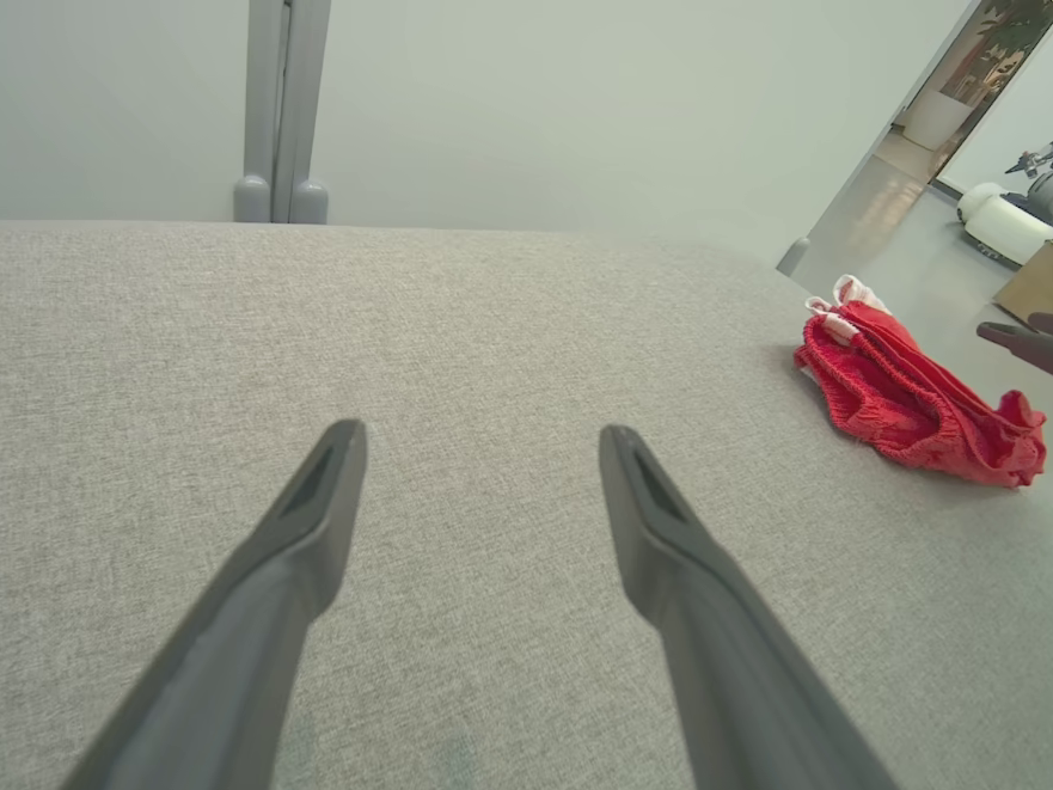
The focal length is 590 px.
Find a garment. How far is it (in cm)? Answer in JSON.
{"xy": [902, 400], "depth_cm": 36.1}
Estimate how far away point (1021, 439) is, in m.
0.33
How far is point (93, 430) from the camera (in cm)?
21.0
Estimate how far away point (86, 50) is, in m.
0.52
